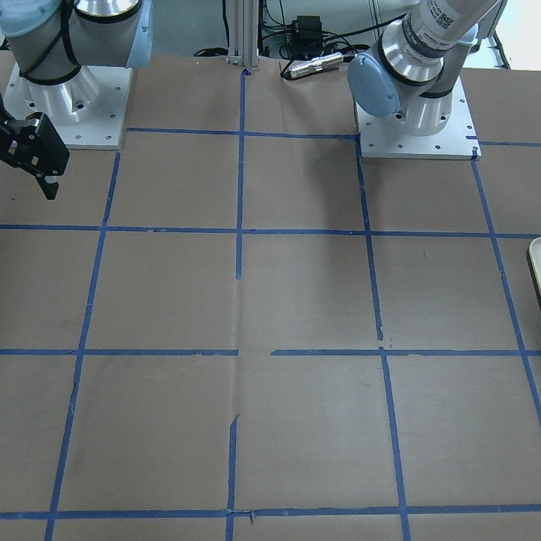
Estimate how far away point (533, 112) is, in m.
1.160
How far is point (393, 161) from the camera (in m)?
1.079
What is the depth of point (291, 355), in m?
0.853
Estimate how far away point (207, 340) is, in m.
0.861
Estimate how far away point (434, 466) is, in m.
0.778
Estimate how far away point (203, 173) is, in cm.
103.2
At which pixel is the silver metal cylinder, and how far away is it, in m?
(315, 64), 1.180 m
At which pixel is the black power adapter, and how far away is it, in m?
(306, 29), 2.268 m
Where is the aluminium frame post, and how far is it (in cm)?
(243, 50), 115.8 cm
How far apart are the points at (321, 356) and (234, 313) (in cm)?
16.3
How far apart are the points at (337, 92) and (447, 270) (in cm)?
48.4
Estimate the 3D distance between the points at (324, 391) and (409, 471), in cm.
16.9
